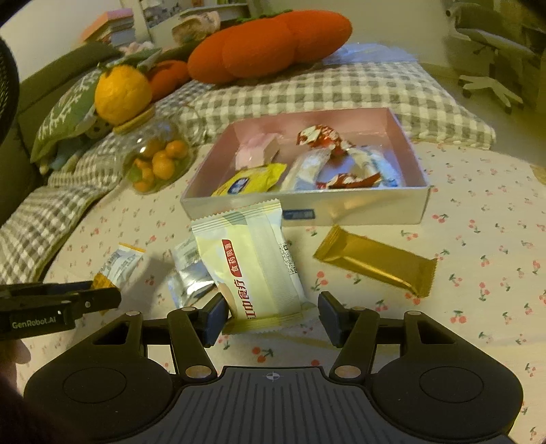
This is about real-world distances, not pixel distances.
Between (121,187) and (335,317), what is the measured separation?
460mm

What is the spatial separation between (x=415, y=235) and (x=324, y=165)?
13.6cm

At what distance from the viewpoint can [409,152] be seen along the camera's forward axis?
0.241 metres

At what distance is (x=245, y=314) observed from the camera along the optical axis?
5.25 inches

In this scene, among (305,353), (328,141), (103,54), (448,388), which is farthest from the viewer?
(103,54)

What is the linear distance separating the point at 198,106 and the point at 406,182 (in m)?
0.390

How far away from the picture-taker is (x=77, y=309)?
0.434 feet

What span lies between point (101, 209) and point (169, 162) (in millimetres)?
160

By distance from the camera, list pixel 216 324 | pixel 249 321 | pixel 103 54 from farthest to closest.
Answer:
pixel 103 54, pixel 249 321, pixel 216 324

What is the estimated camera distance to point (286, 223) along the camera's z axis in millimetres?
257

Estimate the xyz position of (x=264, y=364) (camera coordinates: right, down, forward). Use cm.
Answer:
(-0.7, 9.6, 17.3)

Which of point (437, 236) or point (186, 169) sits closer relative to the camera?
point (437, 236)

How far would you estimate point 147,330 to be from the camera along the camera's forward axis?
80 mm

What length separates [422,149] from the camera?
30.1 centimetres

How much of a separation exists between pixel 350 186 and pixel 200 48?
42.2 centimetres

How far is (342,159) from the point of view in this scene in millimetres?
317

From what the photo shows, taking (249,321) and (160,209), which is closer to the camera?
(249,321)

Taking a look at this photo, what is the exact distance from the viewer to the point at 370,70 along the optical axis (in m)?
0.374

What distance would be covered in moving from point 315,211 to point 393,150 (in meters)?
0.172

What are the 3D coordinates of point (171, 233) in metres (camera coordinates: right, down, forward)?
(-0.130, -0.003, 0.304)

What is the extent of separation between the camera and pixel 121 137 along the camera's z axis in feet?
1.083

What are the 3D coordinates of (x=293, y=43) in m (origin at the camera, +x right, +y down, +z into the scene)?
(0.032, -0.324, 0.339)

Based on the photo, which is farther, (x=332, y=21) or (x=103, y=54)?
(x=103, y=54)
